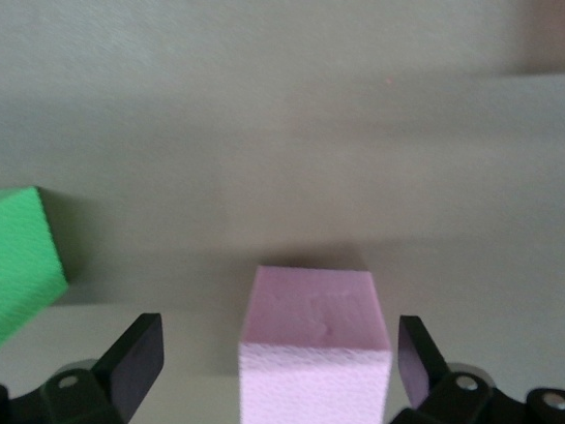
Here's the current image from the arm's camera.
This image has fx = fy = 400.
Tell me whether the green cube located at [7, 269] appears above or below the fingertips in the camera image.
The green cube located at [7, 269] appears above the fingertips in the camera image.
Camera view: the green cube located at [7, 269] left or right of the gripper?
For the green cube located at [7, 269], it's left.
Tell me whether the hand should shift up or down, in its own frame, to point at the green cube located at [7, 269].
The gripper should go up.
